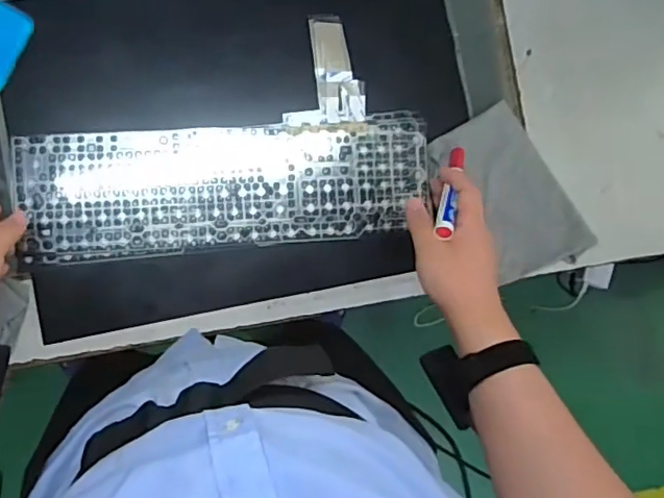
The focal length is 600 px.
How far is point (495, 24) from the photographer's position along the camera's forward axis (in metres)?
0.690

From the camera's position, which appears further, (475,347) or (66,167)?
(66,167)

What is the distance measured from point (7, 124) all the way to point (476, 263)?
18.67 inches

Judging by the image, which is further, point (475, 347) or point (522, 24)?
point (522, 24)

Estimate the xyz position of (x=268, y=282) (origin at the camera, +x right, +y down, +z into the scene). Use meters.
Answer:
(-0.069, 0.036, 0.638)

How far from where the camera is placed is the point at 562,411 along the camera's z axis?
1.601ft

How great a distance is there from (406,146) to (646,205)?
29.0 cm

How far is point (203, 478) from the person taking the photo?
31.9 cm

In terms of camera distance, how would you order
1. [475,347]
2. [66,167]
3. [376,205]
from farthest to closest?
[376,205] > [66,167] > [475,347]

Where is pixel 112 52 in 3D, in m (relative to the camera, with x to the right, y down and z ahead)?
(-0.233, -0.209, 0.596)

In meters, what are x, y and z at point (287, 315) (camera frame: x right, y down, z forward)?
(-0.048, 0.068, 0.628)

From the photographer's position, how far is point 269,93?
2.105ft

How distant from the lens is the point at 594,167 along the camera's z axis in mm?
716

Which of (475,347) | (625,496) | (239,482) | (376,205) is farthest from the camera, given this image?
(376,205)

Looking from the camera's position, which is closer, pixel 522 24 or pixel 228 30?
pixel 228 30

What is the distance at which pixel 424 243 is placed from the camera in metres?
0.559

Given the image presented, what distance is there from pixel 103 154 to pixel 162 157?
0.060m

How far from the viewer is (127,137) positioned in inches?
23.21

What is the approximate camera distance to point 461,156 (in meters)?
0.651

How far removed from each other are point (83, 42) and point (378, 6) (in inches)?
12.64

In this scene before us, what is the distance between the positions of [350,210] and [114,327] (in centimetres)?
27.7

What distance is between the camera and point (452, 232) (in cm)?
55.8

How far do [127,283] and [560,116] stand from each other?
515 millimetres
